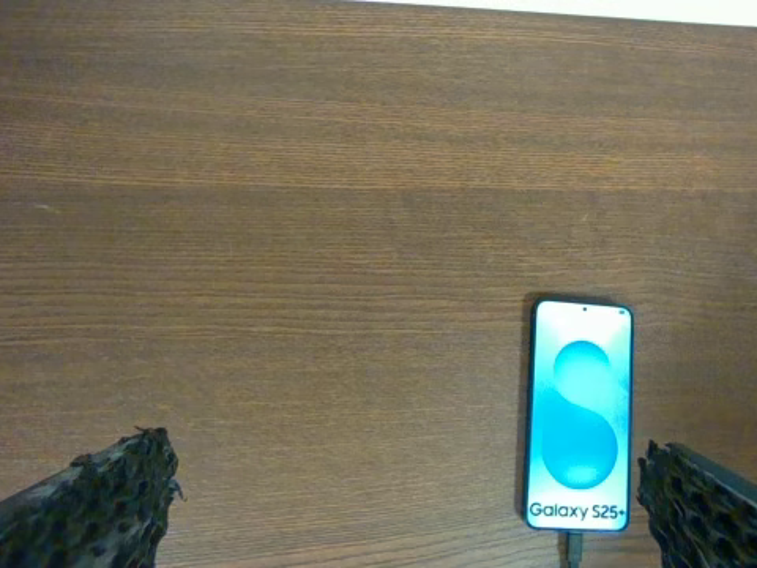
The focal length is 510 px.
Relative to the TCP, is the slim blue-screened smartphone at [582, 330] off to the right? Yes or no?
Yes.
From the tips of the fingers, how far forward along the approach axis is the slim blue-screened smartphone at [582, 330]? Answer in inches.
9.8 inches.
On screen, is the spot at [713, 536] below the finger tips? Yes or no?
Yes.
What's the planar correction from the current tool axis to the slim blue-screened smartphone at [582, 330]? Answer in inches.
4.7 inches to the right, 4.7 inches down.
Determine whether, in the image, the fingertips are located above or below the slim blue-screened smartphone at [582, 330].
Below.
